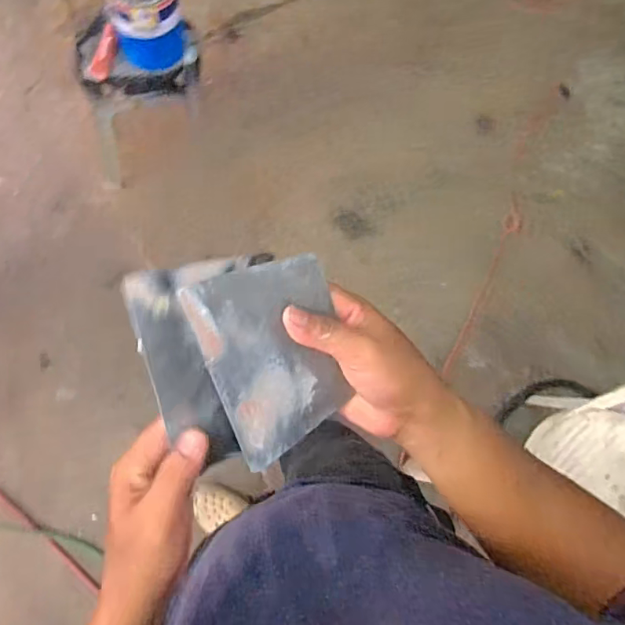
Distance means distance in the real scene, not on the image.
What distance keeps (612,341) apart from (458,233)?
1.913 feet

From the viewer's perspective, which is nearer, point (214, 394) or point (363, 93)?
point (214, 394)

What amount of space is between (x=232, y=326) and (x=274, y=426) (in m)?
0.08

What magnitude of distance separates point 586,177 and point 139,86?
149.5 cm

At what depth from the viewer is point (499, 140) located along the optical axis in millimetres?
1847

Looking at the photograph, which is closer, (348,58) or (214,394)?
(214,394)

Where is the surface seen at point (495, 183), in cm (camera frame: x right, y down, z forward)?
(62.3, -45.3, 184.3)

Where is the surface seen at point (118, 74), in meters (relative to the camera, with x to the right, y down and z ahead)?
(-0.503, -0.617, 1.237)

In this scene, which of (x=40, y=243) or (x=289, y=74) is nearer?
(x=40, y=243)

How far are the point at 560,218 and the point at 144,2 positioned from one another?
1495 millimetres

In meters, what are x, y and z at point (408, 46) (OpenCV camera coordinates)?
(0.377, -1.073, 2.066)

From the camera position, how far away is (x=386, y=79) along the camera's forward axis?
189.2 cm

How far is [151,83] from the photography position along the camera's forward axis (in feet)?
4.22

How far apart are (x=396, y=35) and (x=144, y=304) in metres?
2.17

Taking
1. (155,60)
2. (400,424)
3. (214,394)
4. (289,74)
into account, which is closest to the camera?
(214,394)

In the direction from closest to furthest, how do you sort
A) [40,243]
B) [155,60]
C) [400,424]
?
[400,424], [155,60], [40,243]

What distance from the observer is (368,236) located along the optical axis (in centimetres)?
192.3

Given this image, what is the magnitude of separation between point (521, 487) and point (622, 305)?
168.7 cm

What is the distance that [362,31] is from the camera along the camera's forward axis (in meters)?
2.07

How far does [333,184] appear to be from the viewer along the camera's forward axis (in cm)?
195.2

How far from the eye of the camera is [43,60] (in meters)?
1.66

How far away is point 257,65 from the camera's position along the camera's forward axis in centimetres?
180.8

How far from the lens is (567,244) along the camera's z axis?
6.113 feet
